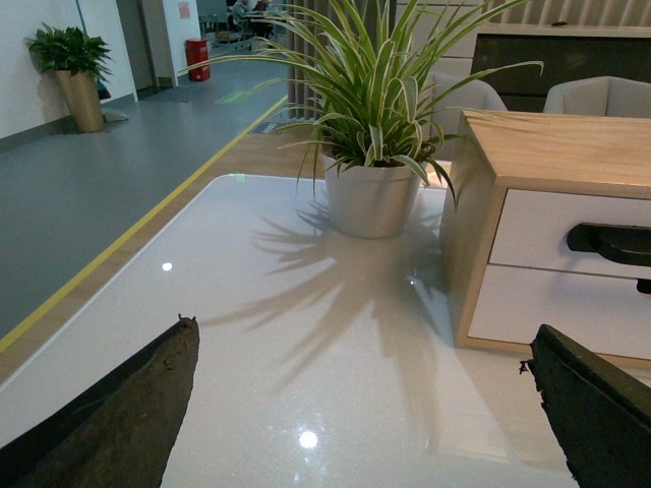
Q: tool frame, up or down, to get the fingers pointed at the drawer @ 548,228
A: down
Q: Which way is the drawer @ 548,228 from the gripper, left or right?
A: right
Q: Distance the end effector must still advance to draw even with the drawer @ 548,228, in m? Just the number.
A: 0.246
